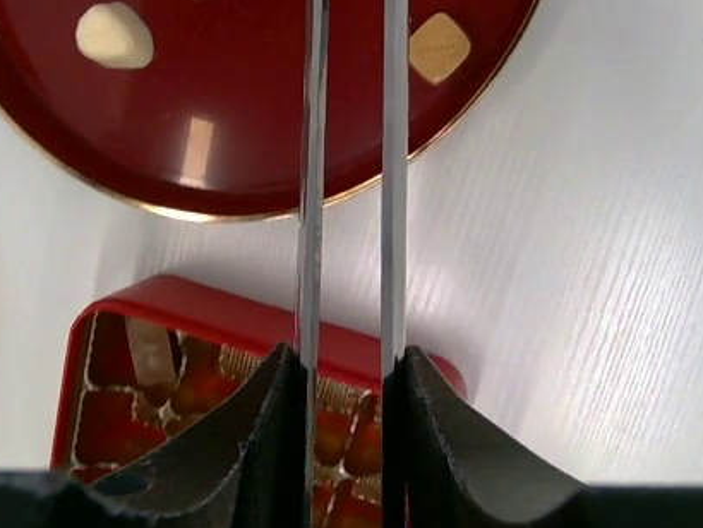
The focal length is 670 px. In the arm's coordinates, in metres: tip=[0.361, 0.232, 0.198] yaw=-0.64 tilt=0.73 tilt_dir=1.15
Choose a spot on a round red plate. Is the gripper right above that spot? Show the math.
Round red plate: pixel (192, 136)
Going straight down, the gripper lands at: (427, 249)
Offset right in the picture ≈ -0.116 m
Offset up in the picture ≈ 0.053 m
Picture right, in the arm's axes = (cos(yaw), sin(yaw)) = (cos(-0.64), sin(-0.64)) = (0.802, -0.597)
Picture up, in the arm's axes = (-sin(yaw), cos(yaw)) = (0.597, 0.802)
Move = offset right × picture right + offset up × picture up = -0.116 × (0.802, -0.597) + 0.053 × (0.597, 0.802) = (-0.061, 0.112) m
New position = tip + move = (0.361, 0.232) + (-0.061, 0.112) = (0.300, 0.344) m
Distance to move = √((-0.061)² + 0.112²) = 0.128 m
Lined up (within 0.02 m)? 0.128 ≥ 0.02, so no
